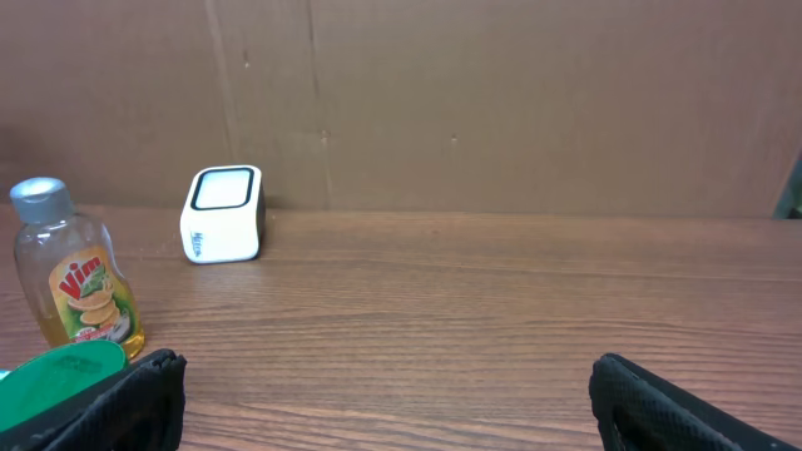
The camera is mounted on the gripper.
Query: Is the yellow bottle rightward of where the gripper currently is? (Y/N)
Result: N
Query: How deep is the yellow bottle relative to the fingertips, in the gripper's pointing direction? Give it in cm. Answer in a sentence.
Result: It's 18.4 centimeters.
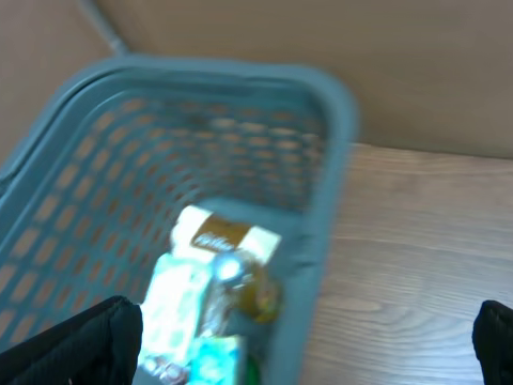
Query: Is the basket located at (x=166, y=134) rightward of where the gripper currently is? (Y/N)
Result: N
Query: How deep is the bottle relative to the fingertips, in the gripper's pointing direction? Give it in cm. Answer in a sentence.
Result: It's 21.2 centimeters.
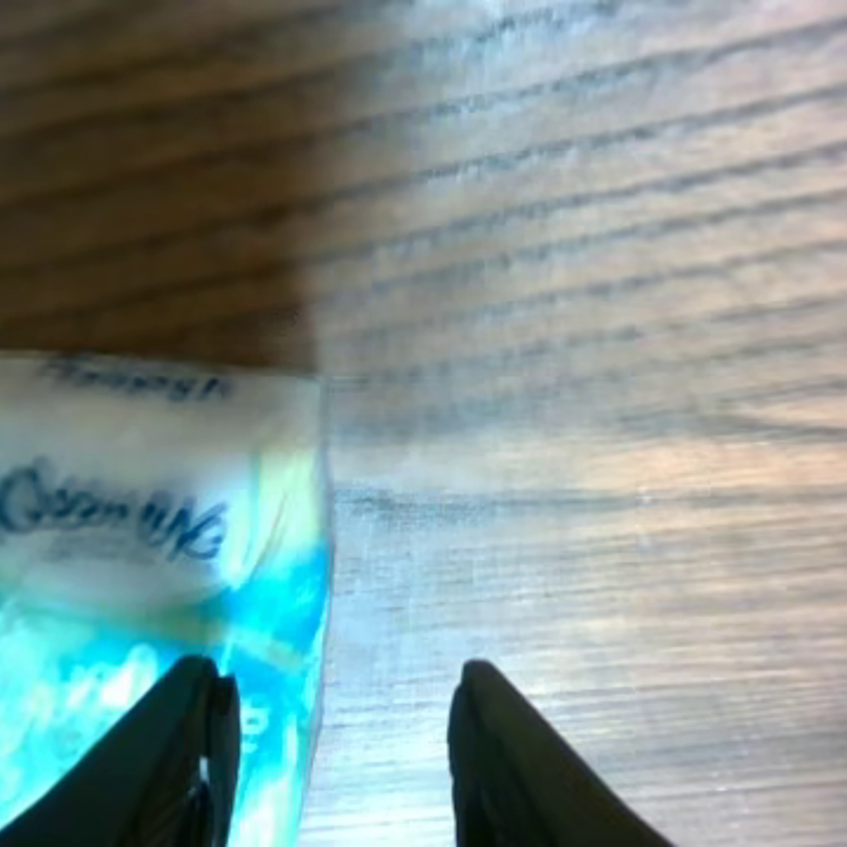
Query: Is the packet rightward of where the gripper currently is? (Y/N)
Result: N
Query: How deep is the packet relative to the fingertips, in the gripper's pointing direction? Give it in cm. Answer in a sentence.
Result: It's 0.6 centimeters.
